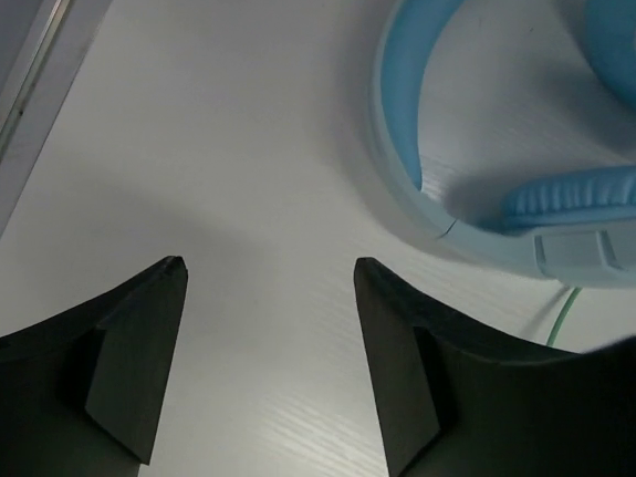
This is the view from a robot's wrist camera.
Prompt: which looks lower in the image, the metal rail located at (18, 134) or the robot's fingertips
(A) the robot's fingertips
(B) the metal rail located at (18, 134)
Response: (A) the robot's fingertips

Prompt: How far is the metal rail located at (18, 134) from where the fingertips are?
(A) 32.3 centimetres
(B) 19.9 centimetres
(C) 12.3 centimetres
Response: (B) 19.9 centimetres

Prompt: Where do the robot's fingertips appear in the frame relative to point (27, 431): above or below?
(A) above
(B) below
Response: (A) above

